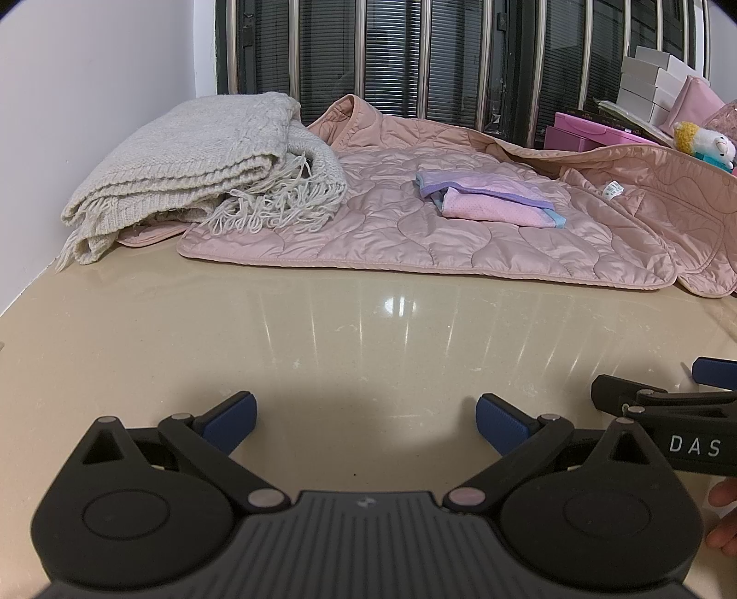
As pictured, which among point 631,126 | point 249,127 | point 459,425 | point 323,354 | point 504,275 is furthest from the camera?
point 631,126

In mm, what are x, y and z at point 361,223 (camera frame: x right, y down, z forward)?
(-6, -81, 303)

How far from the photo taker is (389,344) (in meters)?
0.193

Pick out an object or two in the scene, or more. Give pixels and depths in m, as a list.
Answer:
- folded cream fringed blanket [199,170]: 0.282 m
- beige counter [368,335]: 0.200 m
- pink quilted jacket [414,230]: 0.298 m

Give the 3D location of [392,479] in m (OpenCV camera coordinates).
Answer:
(0.010, 0.067, 0.128)

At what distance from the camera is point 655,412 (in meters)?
0.085

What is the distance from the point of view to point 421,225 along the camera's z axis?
305 mm

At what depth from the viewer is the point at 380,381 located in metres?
0.172

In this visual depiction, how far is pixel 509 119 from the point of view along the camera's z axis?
709 millimetres

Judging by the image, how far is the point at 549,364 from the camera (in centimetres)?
18.0

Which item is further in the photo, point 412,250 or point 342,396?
point 412,250

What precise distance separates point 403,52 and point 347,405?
76.6cm

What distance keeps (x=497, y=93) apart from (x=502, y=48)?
0.415 ft

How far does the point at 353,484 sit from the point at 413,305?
127 mm

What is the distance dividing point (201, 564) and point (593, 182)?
0.658 meters

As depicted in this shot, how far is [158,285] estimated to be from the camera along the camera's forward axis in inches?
9.51

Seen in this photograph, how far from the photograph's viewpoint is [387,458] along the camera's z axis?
136 millimetres

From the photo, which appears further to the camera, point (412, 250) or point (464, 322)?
point (412, 250)
